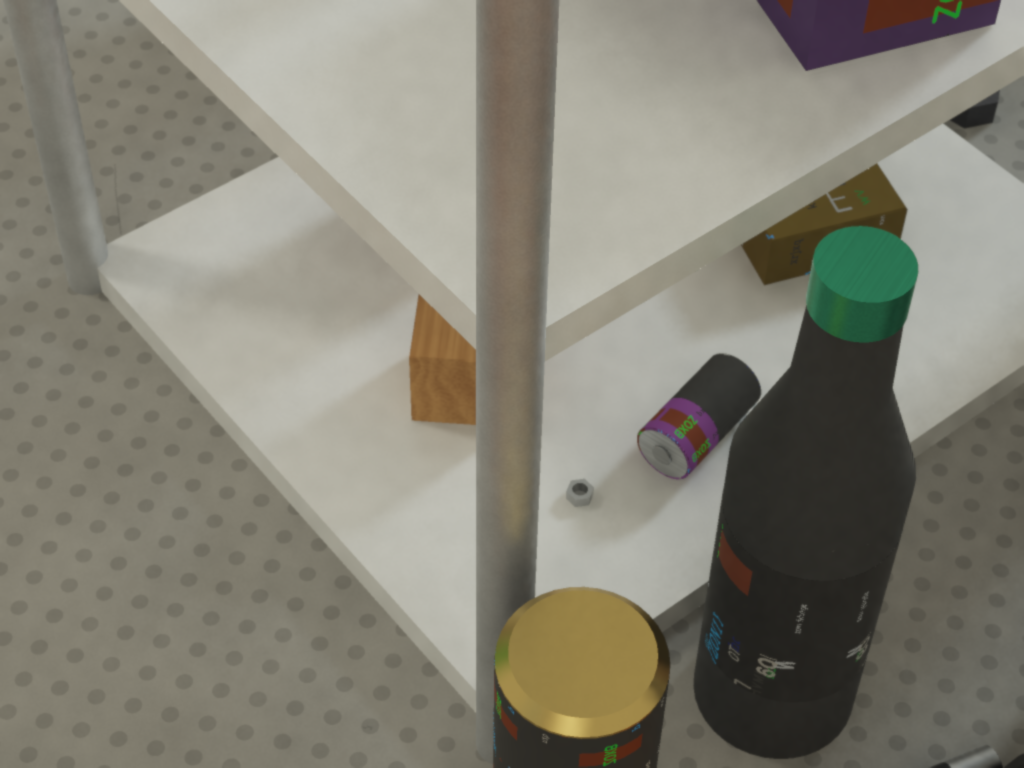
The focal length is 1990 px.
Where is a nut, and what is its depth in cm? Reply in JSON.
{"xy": [579, 487], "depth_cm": 78.4}
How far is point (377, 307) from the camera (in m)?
0.846
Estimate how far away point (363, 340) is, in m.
0.834
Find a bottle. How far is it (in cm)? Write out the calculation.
Position in the image: (812, 512)
Opposite edges: (725, 477), (908, 507)
Span in pixels = √((908 − 725)² + (507 − 477)²) = 185 px
True span ≈ 5.8 cm
Depth = focal length × true span / span in pixels = 1990 × 5.8 / 185 = 62.4 cm
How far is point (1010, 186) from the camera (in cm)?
89.8
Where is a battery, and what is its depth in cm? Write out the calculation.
Position in the image: (699, 416)
Opposite edges: (651, 465), (748, 366)
Span in pixels = √((748 − 651)² + (465 − 366)²) = 139 px
True span ≈ 5.6 cm
Depth = focal length × true span / span in pixels = 1990 × 5.6 / 139 = 80.2 cm
